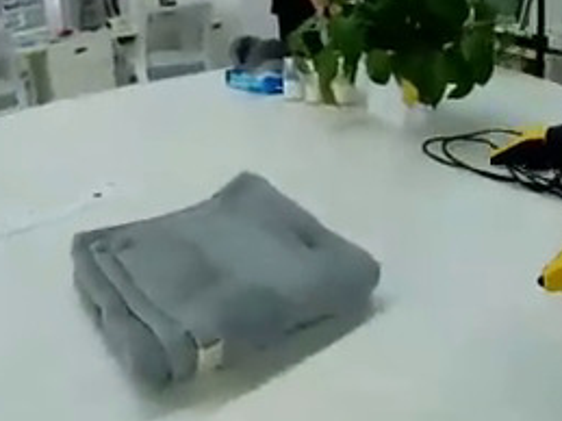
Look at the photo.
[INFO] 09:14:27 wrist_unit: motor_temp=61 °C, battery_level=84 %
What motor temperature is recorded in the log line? 61 °C
Find the depth of the point located at (409, 22). No need to be exact. 664 mm or so.
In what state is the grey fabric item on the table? It is folded.
What depth would a depth sensor at the camera report for the point at (46, 268)? No need to be exact. I'd say 380 mm.
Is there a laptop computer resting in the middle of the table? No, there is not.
Depth-wise, the point at (281, 374) or the point at (176, 64): which comes first? The point at (281, 374) is closest.
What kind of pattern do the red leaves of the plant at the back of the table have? The leaves are green, not red.
